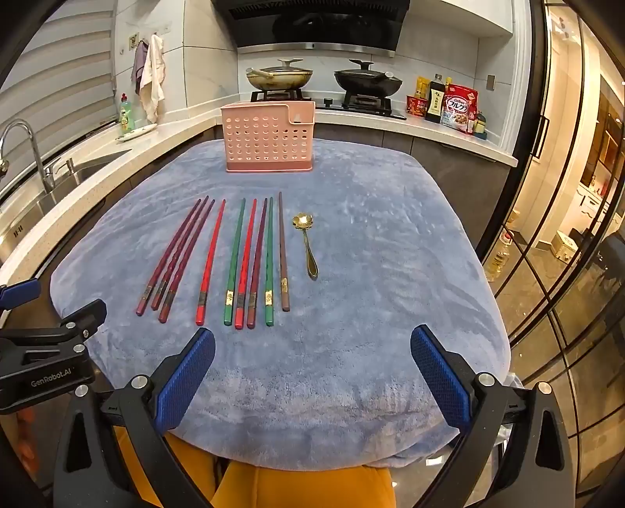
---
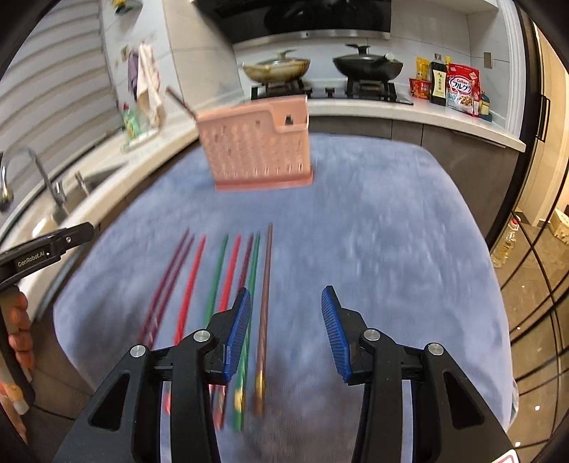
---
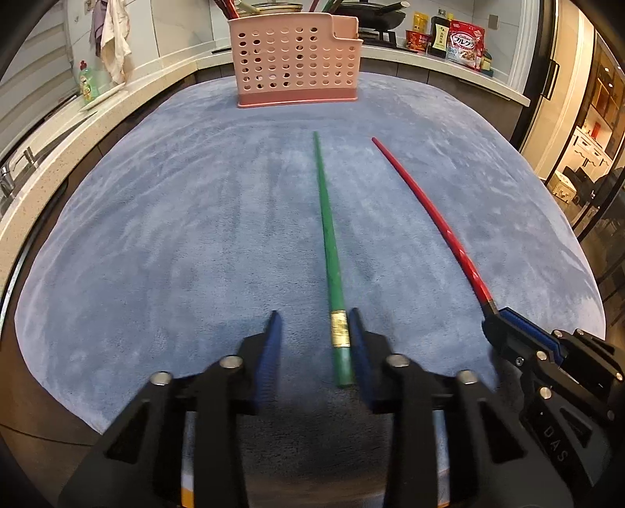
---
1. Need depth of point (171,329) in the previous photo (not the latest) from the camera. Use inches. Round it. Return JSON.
{"value_in": 8}
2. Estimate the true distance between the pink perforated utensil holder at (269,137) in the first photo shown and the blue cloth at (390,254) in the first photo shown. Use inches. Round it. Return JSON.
{"value_in": 13}
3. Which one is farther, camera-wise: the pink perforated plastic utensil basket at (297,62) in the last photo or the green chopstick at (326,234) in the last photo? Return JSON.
{"value": "pink perforated plastic utensil basket"}
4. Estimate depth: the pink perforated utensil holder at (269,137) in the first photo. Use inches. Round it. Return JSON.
{"value_in": 17}
